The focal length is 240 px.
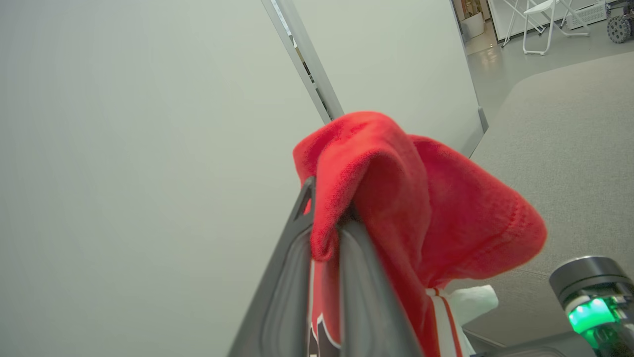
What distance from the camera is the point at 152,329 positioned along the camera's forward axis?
46.6cm

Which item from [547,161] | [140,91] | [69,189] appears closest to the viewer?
[69,189]

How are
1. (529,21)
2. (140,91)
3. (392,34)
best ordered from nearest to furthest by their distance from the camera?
(140,91) → (392,34) → (529,21)

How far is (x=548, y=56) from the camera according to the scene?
2045mm

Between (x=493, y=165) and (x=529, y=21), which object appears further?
(x=529, y=21)

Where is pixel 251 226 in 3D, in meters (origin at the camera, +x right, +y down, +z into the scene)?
(-0.164, 0.092, 0.585)

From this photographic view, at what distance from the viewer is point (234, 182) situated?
0.555 meters

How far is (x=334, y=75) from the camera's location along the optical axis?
701 millimetres

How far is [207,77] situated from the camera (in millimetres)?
503

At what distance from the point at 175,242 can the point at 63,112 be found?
0.962ft

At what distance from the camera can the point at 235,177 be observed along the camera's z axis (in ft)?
1.823

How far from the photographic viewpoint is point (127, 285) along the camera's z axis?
1.444 feet

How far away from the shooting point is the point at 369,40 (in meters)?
0.779

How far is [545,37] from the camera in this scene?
7.758 ft

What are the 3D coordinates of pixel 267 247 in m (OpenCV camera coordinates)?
(-0.129, 0.148, 0.608)

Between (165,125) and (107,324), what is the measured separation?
39.3cm

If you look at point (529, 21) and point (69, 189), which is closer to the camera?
point (69, 189)

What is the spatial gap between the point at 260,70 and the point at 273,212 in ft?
1.155

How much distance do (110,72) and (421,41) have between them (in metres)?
1.032

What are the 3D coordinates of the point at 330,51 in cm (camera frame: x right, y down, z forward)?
(3.6, -40.0, 68.8)

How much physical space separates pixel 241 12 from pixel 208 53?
0.135 m

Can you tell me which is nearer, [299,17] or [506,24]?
[299,17]

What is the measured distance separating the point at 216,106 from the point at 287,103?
0.183 metres
